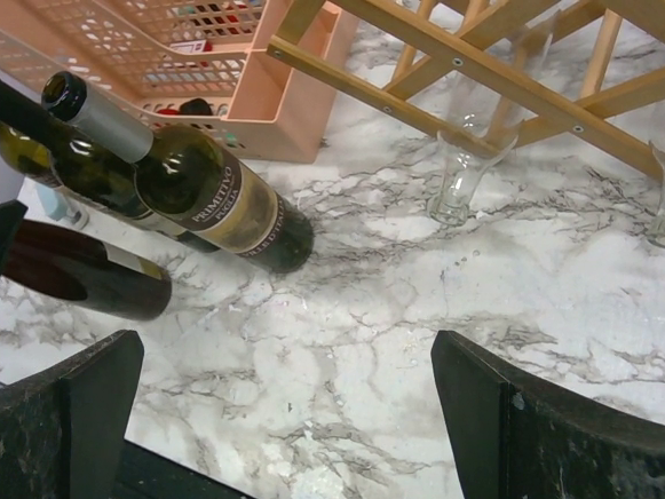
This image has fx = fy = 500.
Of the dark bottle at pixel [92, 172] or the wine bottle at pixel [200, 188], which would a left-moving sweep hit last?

The dark bottle.

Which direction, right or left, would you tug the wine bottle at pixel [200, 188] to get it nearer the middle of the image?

Right.

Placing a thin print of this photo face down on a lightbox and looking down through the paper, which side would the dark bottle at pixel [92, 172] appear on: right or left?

Right.

